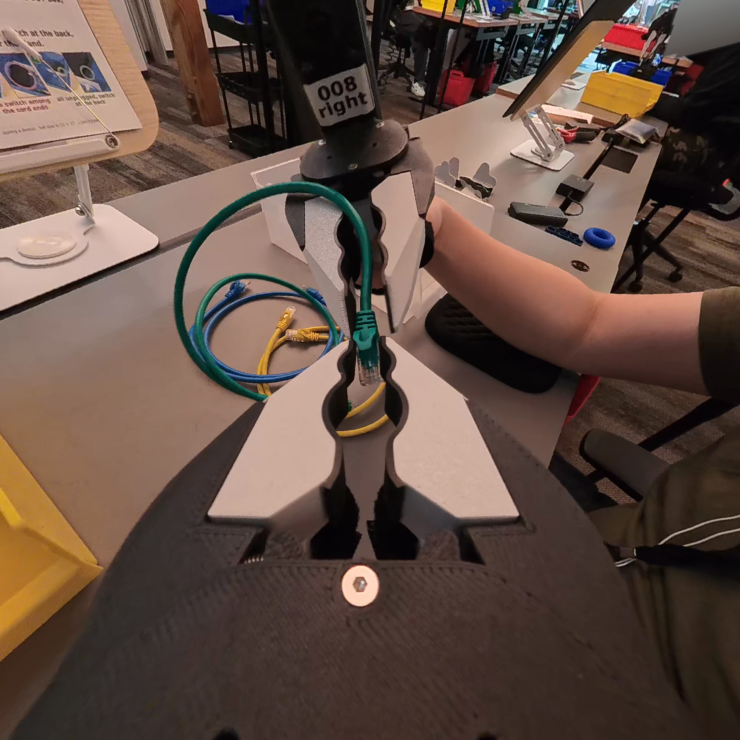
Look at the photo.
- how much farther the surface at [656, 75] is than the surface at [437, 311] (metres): 1.1
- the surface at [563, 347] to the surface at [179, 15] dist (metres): 3.2
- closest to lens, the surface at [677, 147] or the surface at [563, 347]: surface at [563, 347]
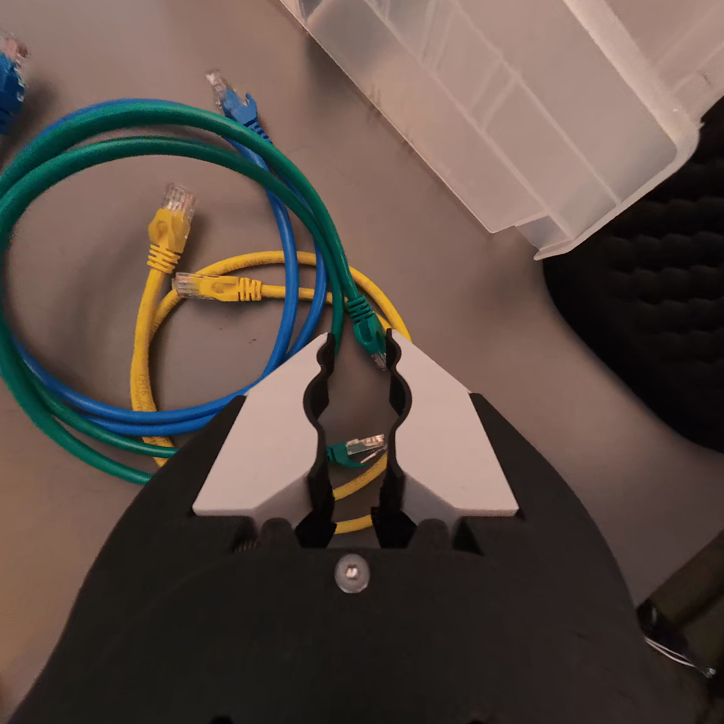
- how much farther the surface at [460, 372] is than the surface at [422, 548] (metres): 0.1
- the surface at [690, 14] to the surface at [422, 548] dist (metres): 0.3
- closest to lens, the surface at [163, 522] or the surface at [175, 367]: surface at [163, 522]
